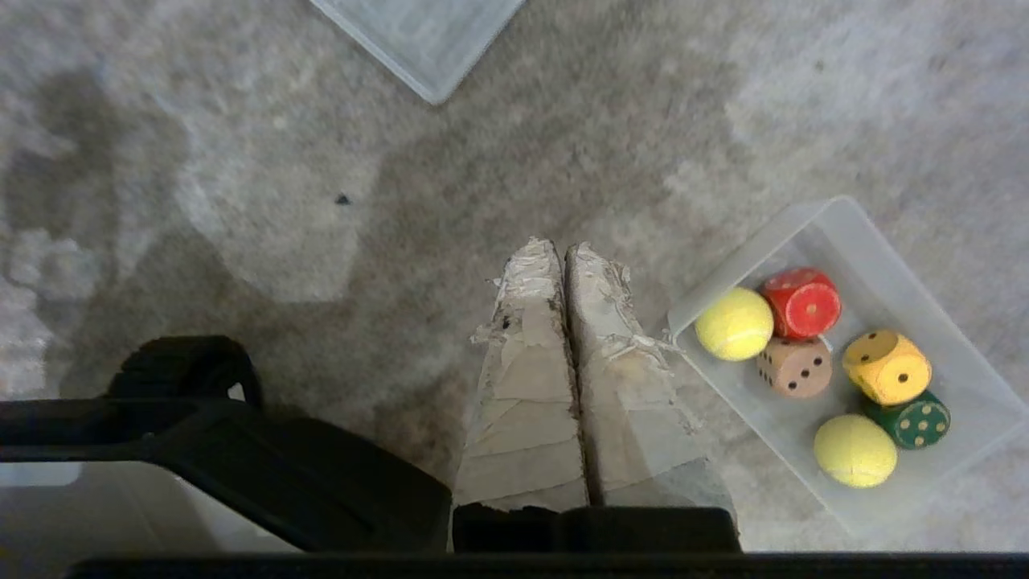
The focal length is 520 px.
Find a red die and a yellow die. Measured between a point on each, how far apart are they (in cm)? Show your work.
Red die: pixel (801, 296), depth ≈ 43.0 cm
Yellow die: pixel (887, 367), depth ≈ 43.8 cm
Gap across the image ≈ 10.1 cm
Depth gap = 43.8 − 43.0 = 0.8 cm
Distance = √(gap across the image² + depth gap²) = √(10.1² + 0.8²) = 10.1 cm
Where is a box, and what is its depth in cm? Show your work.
Location: (823, 236)
Edges: (761, 437), (930, 296)
Apparent size = √((930 − 761)² + (437 − 296)²) = 220 px
Physical size ≈ 19.6 cm
Distance from the camera = focal length × physical size / apparent size = 520 × 19.6 / 220 = 46.3 cm
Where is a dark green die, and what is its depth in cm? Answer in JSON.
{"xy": [916, 420], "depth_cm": 44.9}
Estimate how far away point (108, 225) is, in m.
0.503
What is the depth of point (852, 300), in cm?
47.6
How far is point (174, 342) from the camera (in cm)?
45.0
